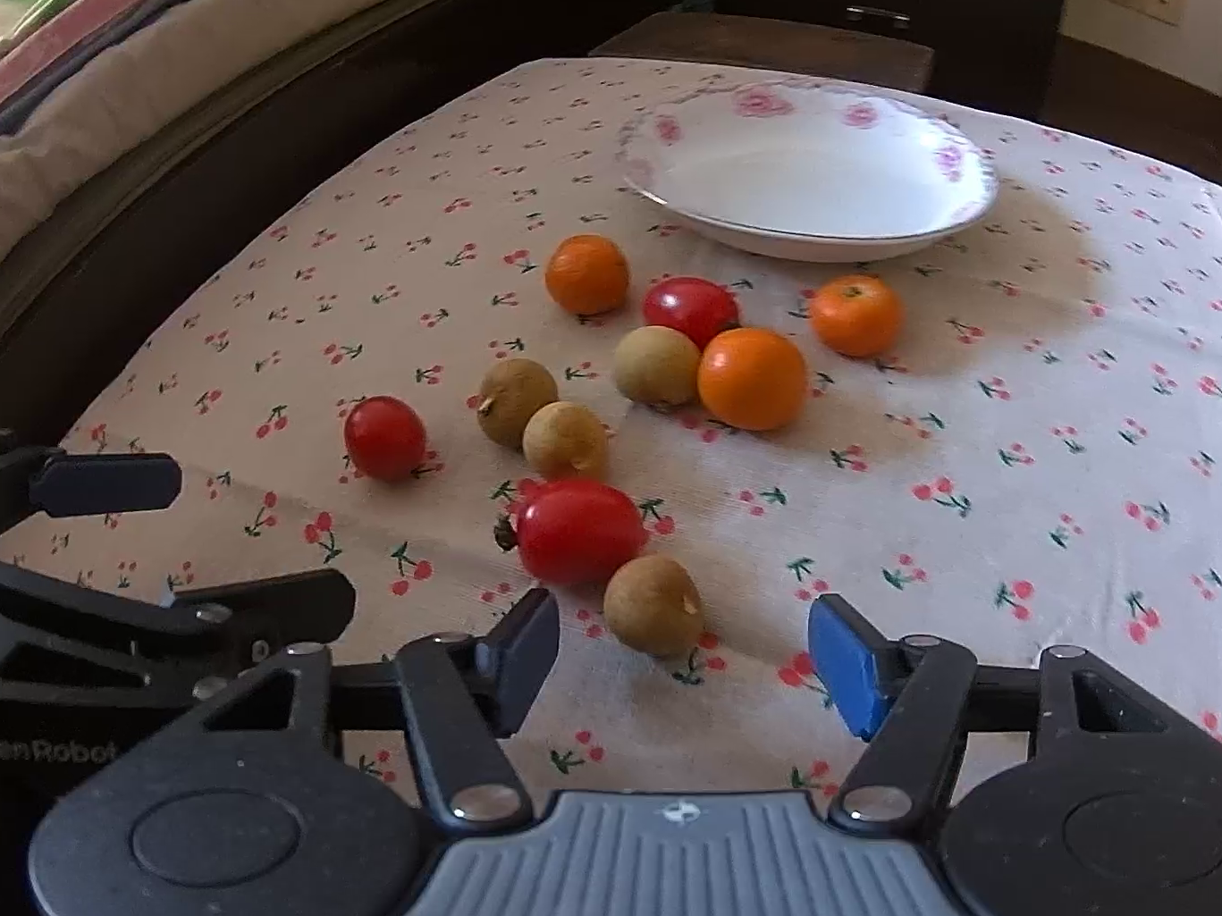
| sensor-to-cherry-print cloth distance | 213 mm |
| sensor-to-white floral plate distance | 332 mm |
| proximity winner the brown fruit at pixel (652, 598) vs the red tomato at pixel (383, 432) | the brown fruit |
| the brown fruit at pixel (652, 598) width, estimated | 25 mm |
